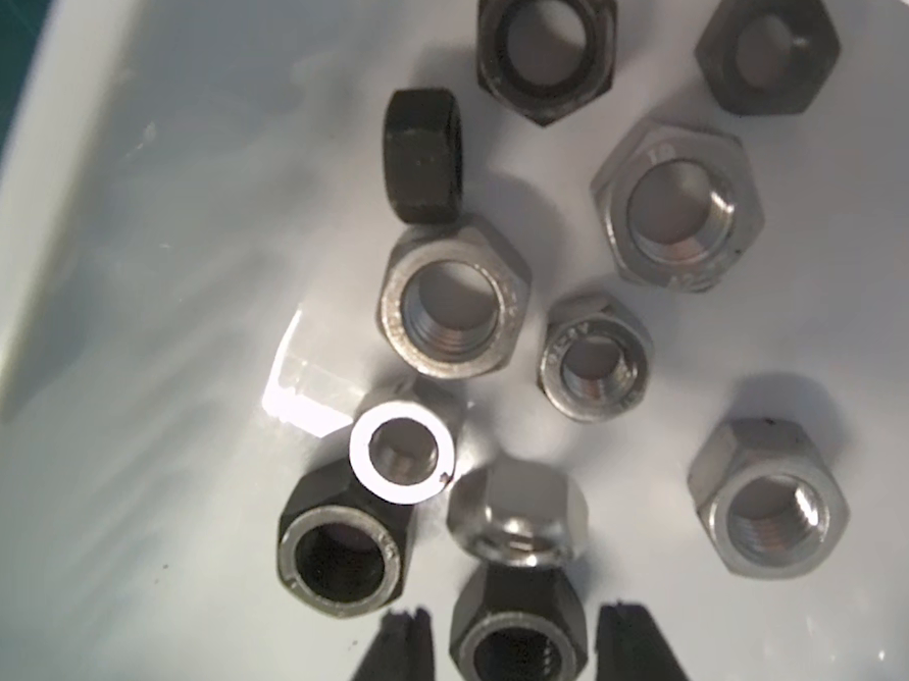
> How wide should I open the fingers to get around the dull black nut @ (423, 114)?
Around 12 mm
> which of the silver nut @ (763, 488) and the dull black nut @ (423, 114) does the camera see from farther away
The silver nut
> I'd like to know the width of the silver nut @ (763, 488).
Around 24 mm
